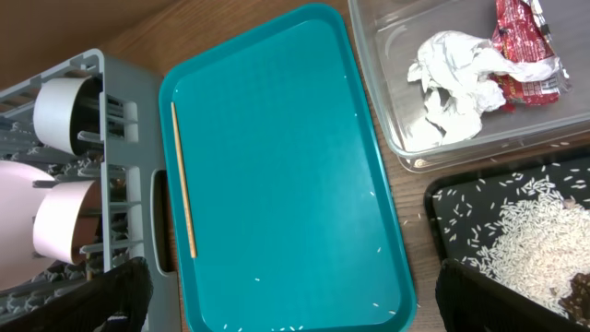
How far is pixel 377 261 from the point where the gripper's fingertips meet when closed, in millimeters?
269

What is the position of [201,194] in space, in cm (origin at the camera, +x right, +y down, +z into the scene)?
(-13.3, 4.3, 43.7)

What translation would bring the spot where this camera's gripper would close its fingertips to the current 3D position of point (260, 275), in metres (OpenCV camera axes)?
(-0.041, 0.109, 0.293)

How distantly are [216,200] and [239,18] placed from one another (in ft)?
0.894

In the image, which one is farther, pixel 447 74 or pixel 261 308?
pixel 261 308

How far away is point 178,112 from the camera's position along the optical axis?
47.0cm

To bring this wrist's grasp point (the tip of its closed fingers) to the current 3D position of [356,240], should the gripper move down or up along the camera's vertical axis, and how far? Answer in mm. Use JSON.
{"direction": "down", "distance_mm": 53}

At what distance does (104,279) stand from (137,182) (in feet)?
1.250

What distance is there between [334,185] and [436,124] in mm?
132

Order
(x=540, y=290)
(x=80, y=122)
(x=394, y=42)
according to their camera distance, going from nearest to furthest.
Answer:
(x=540, y=290) → (x=394, y=42) → (x=80, y=122)

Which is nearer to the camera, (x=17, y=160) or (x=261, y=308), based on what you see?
(x=261, y=308)

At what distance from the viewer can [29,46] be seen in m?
0.548

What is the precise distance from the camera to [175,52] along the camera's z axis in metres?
0.491

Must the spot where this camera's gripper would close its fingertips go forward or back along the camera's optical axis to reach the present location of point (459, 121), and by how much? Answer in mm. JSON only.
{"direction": "forward", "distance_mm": 202}

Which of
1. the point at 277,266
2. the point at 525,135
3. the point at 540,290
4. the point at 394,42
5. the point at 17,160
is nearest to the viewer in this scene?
the point at 525,135

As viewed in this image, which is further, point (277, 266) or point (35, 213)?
point (35, 213)

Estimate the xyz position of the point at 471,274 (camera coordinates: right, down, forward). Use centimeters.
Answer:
(4.8, 2.9, 7.9)

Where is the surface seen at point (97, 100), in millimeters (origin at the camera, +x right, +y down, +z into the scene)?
(-283, -94, 431)

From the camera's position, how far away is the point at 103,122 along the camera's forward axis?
0.387 meters

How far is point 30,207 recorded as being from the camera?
466mm

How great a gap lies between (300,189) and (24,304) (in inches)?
17.72

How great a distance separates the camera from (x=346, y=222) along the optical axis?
1.159 feet

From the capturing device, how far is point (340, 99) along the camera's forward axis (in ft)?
1.221

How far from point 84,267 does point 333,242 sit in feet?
1.408

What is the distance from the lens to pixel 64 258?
0.386m

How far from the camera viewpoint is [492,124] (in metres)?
0.303

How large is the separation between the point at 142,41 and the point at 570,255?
25.59 inches
